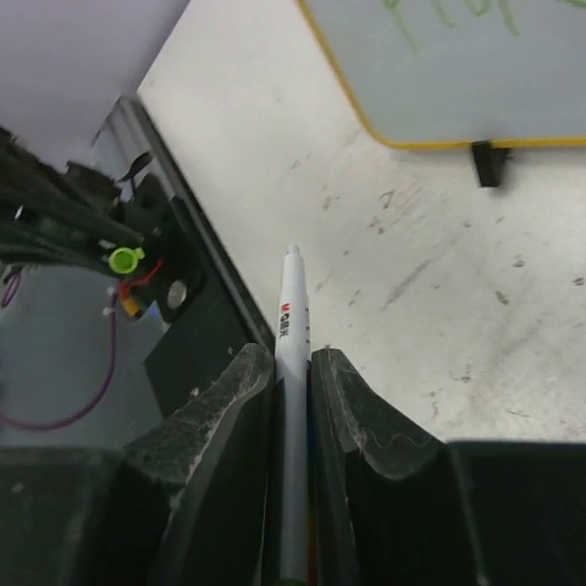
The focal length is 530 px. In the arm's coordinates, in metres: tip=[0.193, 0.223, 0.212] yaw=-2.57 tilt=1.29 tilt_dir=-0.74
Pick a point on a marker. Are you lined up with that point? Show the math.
Marker: at (286, 543)
Where the gripper would land, going straight down: (291, 357)
Gap right in the image ≈ 0.027 m
Gap up in the image ≈ -0.043 m
Image right, in the arm's axes = (cos(yaw), sin(yaw)) = (cos(-2.57), sin(-2.57)) = (-0.841, -0.541)
Image up, in the arm's axes = (-sin(yaw), cos(yaw)) = (0.541, -0.841)
Move = gap right × image right + gap up × image up = 0.027 × (-0.841, -0.541) + (-0.043) × (0.541, -0.841) = (-0.046, 0.022) m
Target = tip + move = (0.193, 0.223) + (-0.046, 0.022) = (0.147, 0.245) m
Distance to move = √((-0.046)² + 0.022²) = 0.051 m
Lined up (within 0.02 m)? 0.051 ≥ 0.02, so no
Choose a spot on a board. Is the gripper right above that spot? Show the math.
Board: at (520, 73)
Where the gripper would land, going straight down: (291, 357)
Gap right in the image ≈ 0.034 m
Gap up in the image ≈ 0.169 m
Image right, in the arm's axes = (cos(yaw), sin(yaw)) = (cos(-2.57), sin(-2.57)) = (-0.841, -0.541)
Image up, in the arm's axes = (-sin(yaw), cos(yaw)) = (0.541, -0.841)
Move = gap right × image right + gap up × image up = 0.034 × (-0.841, -0.541) + 0.169 × (0.541, -0.841) = (0.063, -0.161) m
Target = tip + move = (0.193, 0.223) + (0.063, -0.161) = (0.256, 0.062) m
Distance to move = √(0.063² + (-0.161)²) = 0.173 m
Lined up (within 0.02 m)? 0.173 ≥ 0.02, so no
